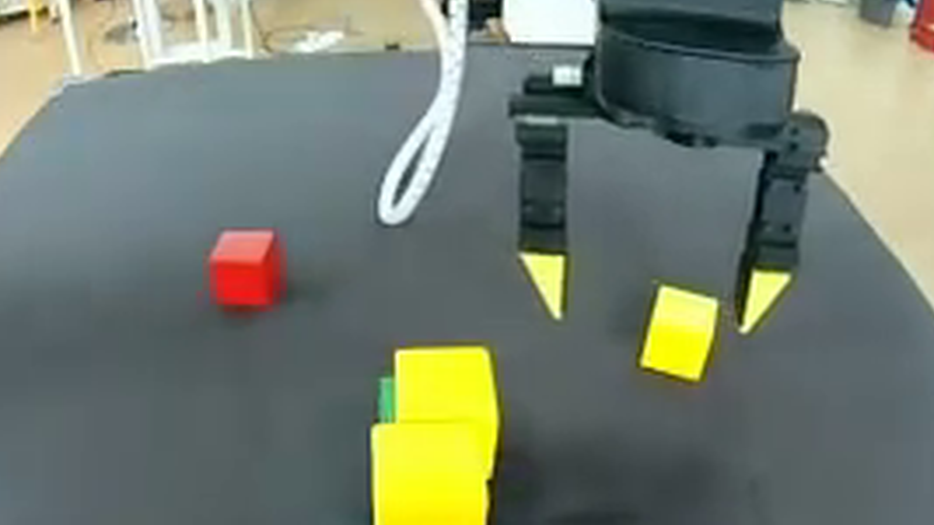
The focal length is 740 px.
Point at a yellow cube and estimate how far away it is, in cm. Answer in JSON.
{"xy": [449, 386], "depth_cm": 22.1}
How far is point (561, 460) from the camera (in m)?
0.314
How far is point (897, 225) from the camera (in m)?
1.883
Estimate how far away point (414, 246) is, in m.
0.430
